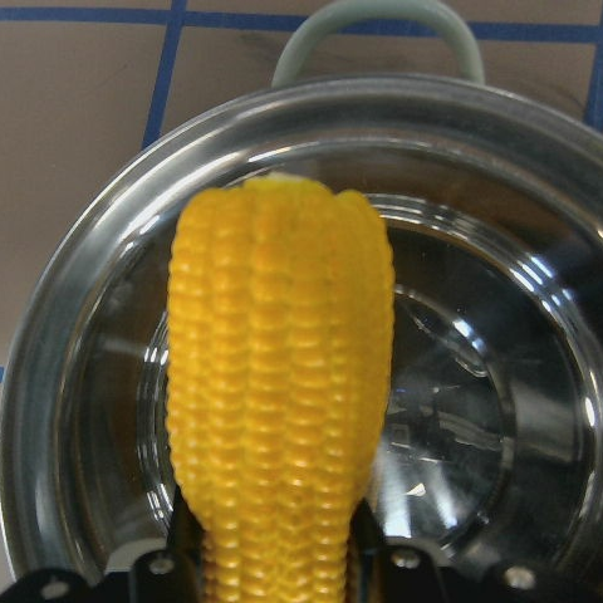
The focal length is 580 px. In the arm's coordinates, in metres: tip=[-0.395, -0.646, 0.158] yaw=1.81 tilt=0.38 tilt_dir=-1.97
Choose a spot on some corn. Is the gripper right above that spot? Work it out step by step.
Corn: pixel (282, 279)
Going straight down, the gripper lands at: (264, 512)
Offset right in the picture ≈ 0.017 m
Offset up in the picture ≈ 0.057 m
Picture right, in the arm's axes = (cos(yaw), sin(yaw)) = (cos(1.81), sin(1.81)) = (-0.237, 0.972)
Picture up, in the arm's axes = (-sin(yaw), cos(yaw)) = (-0.972, -0.237)
Move = offset right × picture right + offset up × picture up = 0.017 × (-0.237, 0.972) + 0.057 × (-0.972, -0.237) = (-0.059, 0.003) m
Target = tip + move = (-0.395, -0.646) + (-0.059, 0.003) = (-0.454, -0.643) m
Length of the move = √((-0.059)² + 0.003²) = 0.059 m
Lined up (within 0.02 m)? 0.059 ≥ 0.02, so no
